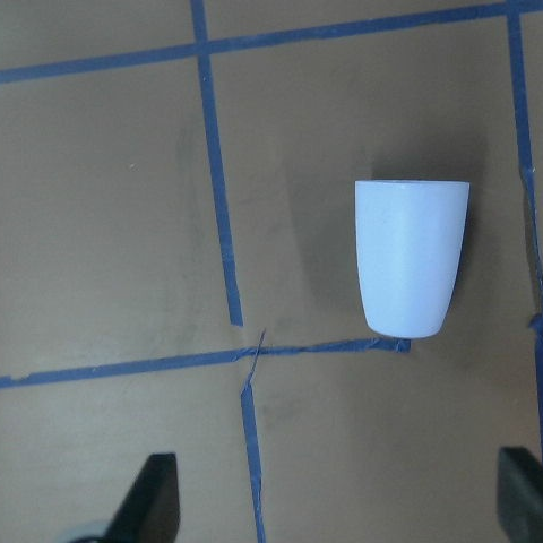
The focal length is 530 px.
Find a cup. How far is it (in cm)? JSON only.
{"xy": [410, 221], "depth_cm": 34.1}
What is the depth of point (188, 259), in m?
0.418
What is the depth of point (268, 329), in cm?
42.2
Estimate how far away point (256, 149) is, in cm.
40.9
